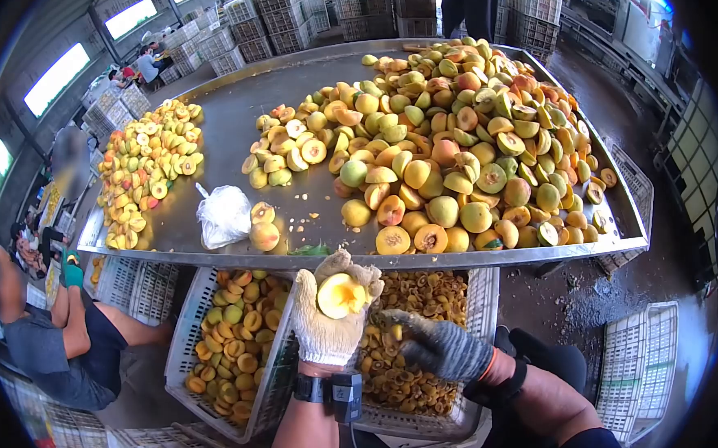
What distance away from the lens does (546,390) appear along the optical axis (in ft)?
0.669

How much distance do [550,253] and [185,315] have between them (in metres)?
0.963

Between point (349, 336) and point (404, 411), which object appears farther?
point (404, 411)

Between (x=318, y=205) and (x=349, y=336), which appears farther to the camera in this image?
(x=318, y=205)

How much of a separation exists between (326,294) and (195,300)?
0.619 m

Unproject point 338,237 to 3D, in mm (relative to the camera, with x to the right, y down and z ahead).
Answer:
(-42, 28, 513)

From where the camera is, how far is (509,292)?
776mm

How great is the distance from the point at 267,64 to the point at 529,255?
1.356 meters

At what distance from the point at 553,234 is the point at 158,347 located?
4.787 ft

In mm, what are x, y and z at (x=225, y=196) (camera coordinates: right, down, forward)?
(-310, -65, 524)

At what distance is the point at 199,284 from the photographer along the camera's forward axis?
26.14 inches

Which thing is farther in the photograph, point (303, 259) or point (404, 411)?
point (404, 411)

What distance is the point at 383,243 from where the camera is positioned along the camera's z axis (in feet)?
1.524

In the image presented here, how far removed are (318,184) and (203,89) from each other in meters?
1.180

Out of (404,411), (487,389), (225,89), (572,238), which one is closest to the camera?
(487,389)

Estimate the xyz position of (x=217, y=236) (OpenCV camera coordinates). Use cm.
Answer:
(-31.8, 2.7, 50.2)

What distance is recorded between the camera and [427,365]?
10.68 inches

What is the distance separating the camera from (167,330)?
2.669ft

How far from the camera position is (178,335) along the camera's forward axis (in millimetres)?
572

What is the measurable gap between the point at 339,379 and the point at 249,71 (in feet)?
4.588

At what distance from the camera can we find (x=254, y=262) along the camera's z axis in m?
0.450

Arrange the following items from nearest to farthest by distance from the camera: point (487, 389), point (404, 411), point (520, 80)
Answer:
point (487, 389) → point (520, 80) → point (404, 411)

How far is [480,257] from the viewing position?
39.7cm
